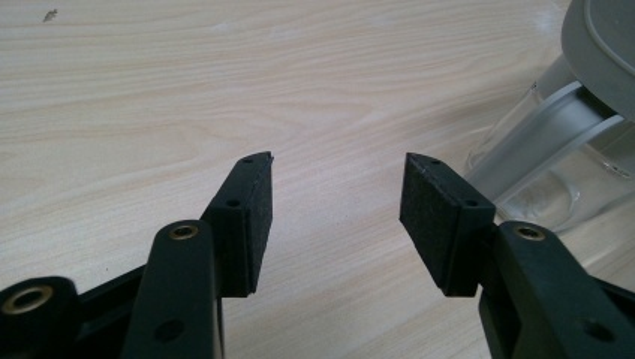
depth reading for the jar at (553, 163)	5.3 inches
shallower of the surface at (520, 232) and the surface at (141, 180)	the surface at (520, 232)
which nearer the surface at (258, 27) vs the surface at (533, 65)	the surface at (258, 27)
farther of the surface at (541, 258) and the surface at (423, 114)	the surface at (423, 114)
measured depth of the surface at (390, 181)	8.0 inches
